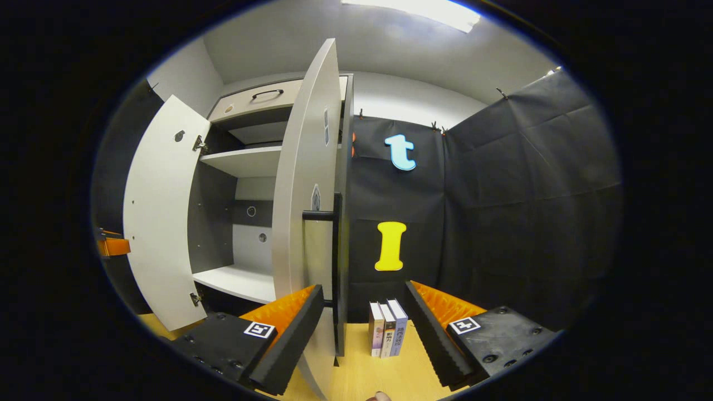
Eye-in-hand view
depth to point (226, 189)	58.7 centimeters.
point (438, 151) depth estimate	106.6 centimeters.
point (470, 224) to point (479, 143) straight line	49.9 centimeters.
